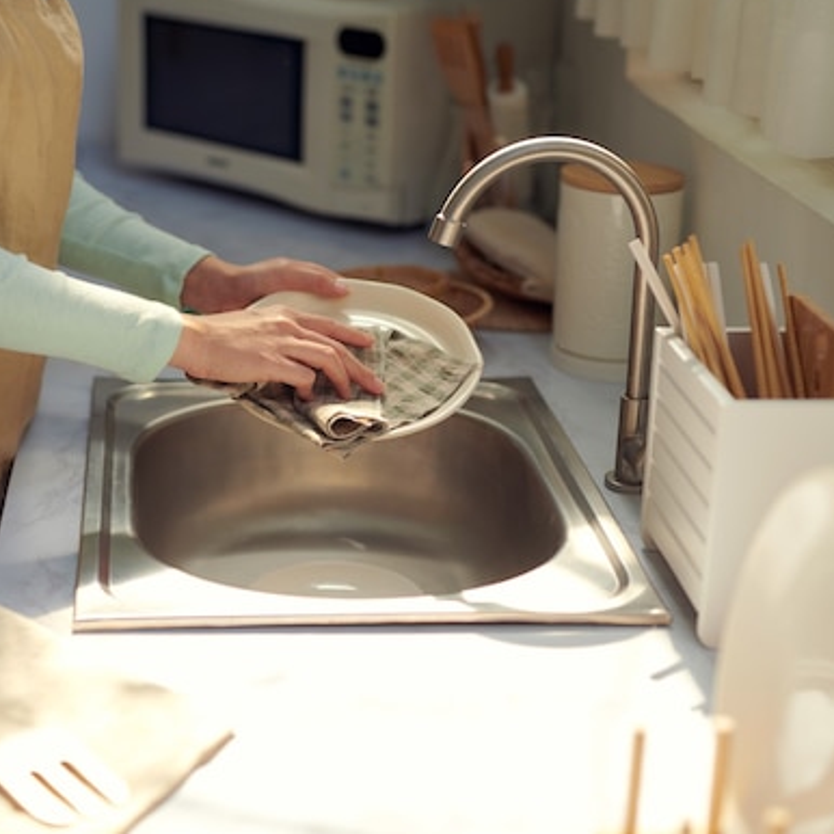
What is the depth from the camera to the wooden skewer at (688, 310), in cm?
121.1
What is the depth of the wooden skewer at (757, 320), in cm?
119.2
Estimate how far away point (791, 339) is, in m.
1.200
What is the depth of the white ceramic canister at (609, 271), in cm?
169.5
